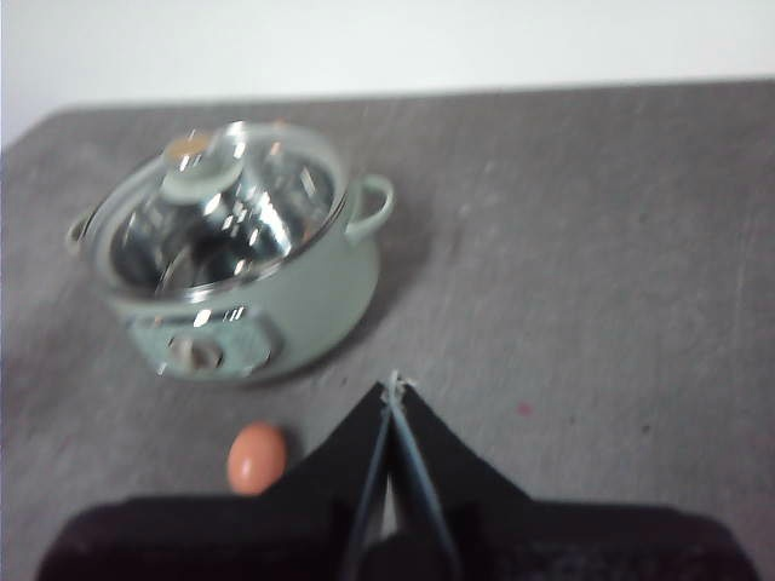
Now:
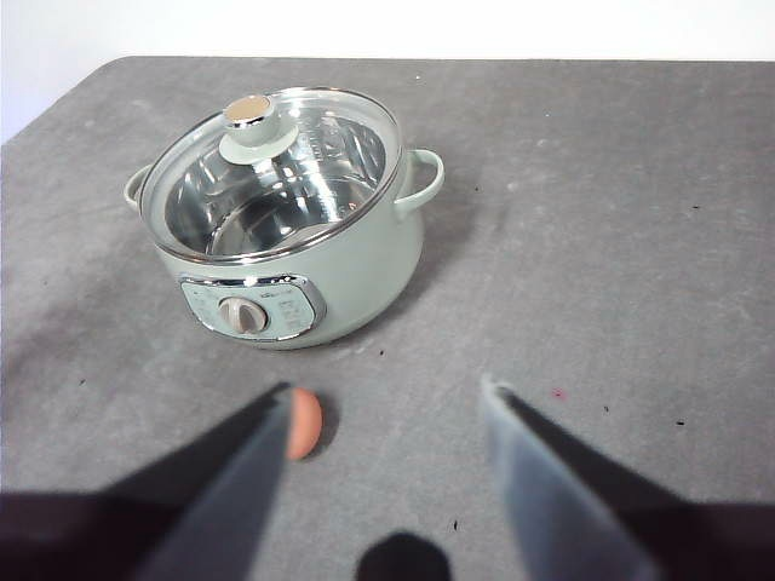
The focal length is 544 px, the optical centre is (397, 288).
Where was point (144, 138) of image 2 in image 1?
[91, 184]
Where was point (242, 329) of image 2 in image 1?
[195, 367]
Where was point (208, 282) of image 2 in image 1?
[158, 322]
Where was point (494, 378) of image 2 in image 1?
[459, 398]
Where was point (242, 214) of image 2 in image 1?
[193, 253]
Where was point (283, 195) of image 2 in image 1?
[234, 232]
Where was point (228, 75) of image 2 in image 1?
[176, 118]
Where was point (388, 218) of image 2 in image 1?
[340, 245]
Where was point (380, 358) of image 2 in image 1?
[343, 387]
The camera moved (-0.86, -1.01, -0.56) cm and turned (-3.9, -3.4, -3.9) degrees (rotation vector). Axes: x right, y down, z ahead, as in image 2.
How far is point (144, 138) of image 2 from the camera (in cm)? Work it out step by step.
Same point in image 1: (91, 184)
Lens distortion: small
With the camera's turn undone = (91, 184) rotated by (3.9, 3.4, 3.9) degrees = (136, 130)
Disparity in x = 136 − 144 = -8 px, too small to triangulate
Depth ≈ 82.1 cm
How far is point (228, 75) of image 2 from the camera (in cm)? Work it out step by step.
Same point in image 1: (176, 118)
Lens distortion: small
With the camera's turn undone = (176, 118) rotated by (3.9, 3.4, 3.9) degrees = (221, 67)
Disparity in y = 67 − 75 = -8 px, too small to triangulate
Depth ≈ 90.9 cm
